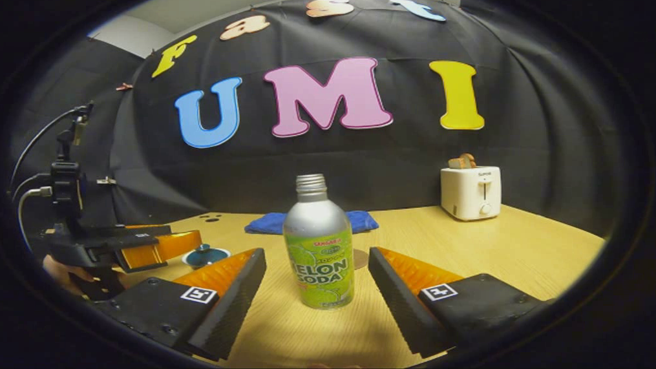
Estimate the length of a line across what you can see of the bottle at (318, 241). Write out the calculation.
Actual span ≈ 6.1 cm
Edge pixels: (287, 249), (351, 233)
Apparent span = √((351 - 287)² + (249 - 233)²) = 66 px
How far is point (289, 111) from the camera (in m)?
0.59
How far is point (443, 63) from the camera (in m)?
0.45
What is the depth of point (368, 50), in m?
0.51
